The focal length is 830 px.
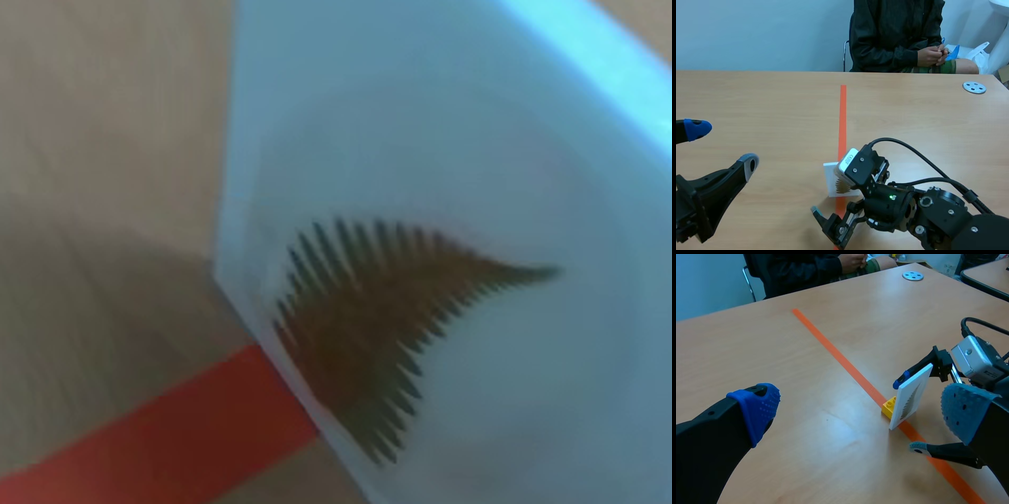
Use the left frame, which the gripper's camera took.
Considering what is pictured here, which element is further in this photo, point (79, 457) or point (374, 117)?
point (79, 457)

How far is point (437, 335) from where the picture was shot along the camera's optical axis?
0.302ft

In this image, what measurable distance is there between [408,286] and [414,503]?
2.06 inches

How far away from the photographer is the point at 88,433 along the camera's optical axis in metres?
0.15

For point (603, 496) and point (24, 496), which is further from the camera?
point (24, 496)

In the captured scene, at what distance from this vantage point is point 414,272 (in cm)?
8.8

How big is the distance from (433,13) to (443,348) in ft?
0.14

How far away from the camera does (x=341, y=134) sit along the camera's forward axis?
0.08 meters

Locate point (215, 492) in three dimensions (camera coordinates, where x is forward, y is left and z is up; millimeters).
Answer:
(147, 21, -41)

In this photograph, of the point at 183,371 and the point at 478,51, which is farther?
the point at 183,371

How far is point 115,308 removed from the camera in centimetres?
15.6

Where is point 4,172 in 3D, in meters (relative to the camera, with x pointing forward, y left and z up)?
(0.162, 0.066, 0.016)

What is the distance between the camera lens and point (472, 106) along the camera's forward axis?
0.213 ft

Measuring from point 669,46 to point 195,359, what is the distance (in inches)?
5.13

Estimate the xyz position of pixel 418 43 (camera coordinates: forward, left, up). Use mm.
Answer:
(65, -7, 17)

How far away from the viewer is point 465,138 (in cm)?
6.8

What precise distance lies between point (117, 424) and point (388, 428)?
0.176ft

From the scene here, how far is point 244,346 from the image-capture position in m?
0.16

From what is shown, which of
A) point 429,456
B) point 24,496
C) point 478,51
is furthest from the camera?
point 24,496

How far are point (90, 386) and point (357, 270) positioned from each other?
0.07 m

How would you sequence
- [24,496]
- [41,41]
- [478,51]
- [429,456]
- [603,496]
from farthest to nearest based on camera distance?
[41,41]
[24,496]
[429,456]
[603,496]
[478,51]

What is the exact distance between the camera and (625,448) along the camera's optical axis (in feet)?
0.25
